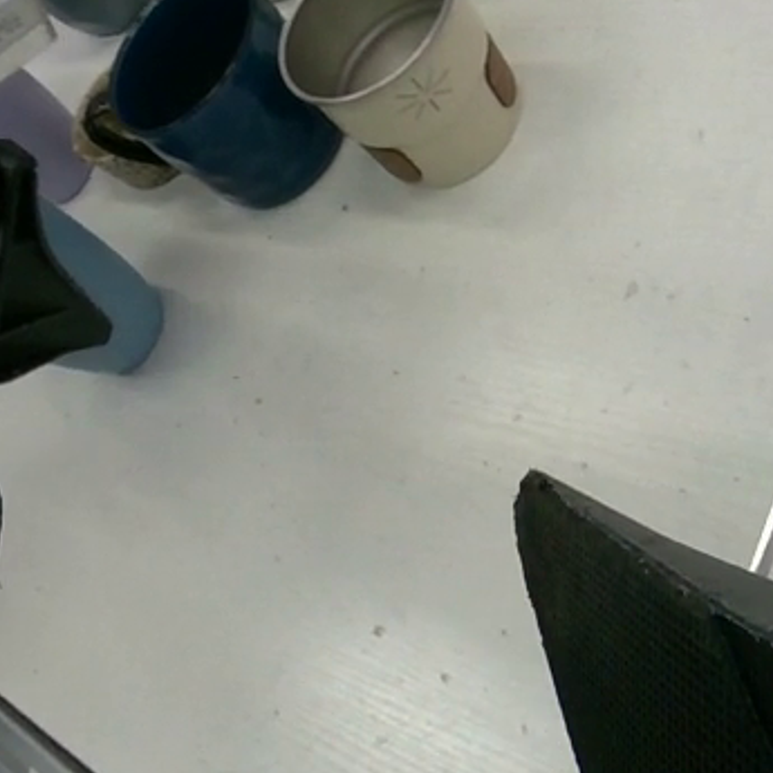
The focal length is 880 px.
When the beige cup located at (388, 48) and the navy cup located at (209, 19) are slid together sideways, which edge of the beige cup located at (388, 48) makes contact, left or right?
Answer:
left
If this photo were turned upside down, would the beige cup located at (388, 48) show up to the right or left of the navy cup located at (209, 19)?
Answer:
left
